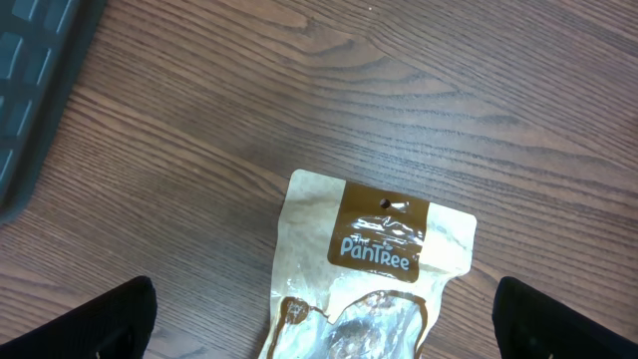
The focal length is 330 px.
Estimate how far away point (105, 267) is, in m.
0.271
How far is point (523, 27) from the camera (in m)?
0.253
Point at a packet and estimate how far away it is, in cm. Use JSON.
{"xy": [373, 250], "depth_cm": 24.4}
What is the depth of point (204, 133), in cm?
26.0
